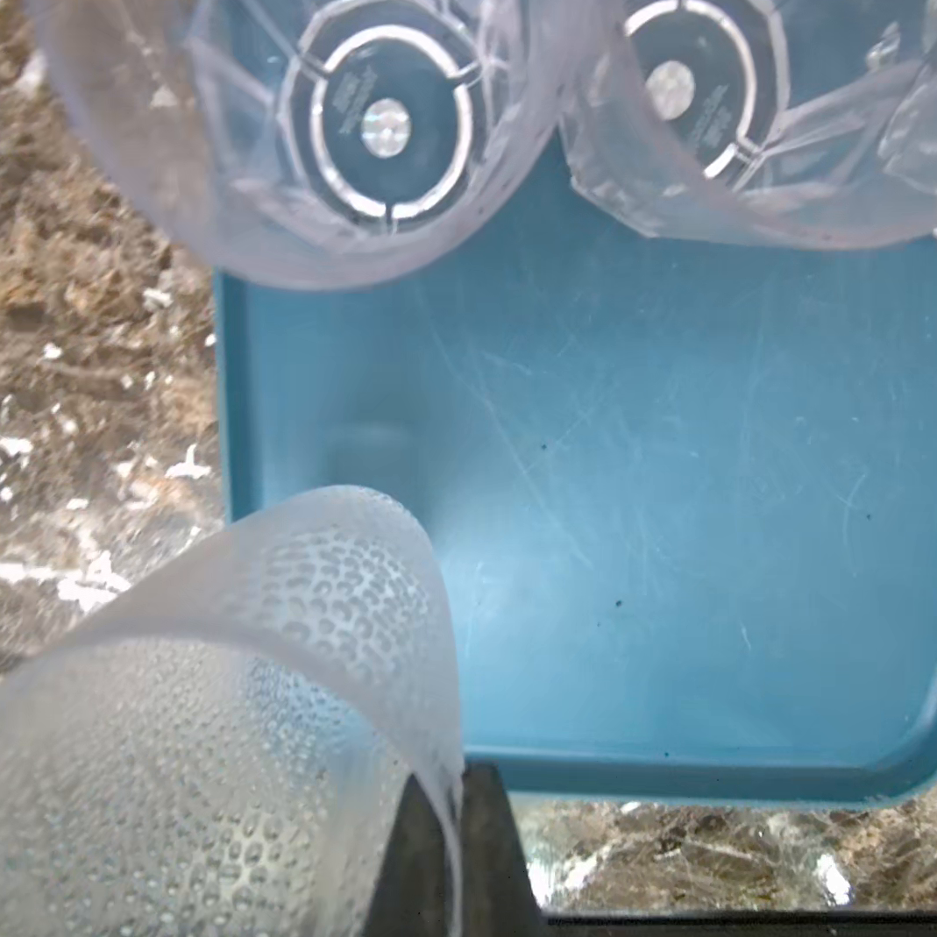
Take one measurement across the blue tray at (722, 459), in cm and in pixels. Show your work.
Physical size ≈ 18.7 cm
Opposite edges: (574, 794), (677, 242)
Apparent size = √((677 − 574)² + (794 − 242)²) = 562 px
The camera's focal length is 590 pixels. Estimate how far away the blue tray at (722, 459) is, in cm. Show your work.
Distance = focal length × physical size ÷ apparent size = 590 × 18.7 ÷ 562 = 19.6 cm
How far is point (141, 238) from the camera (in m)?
0.183
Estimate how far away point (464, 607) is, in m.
0.210
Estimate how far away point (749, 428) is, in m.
0.194
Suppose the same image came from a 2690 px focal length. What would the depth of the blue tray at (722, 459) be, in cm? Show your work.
Distance = focal length × physical size ÷ apparent size = 2690 × 18.7 ÷ 562 = 89.5 cm
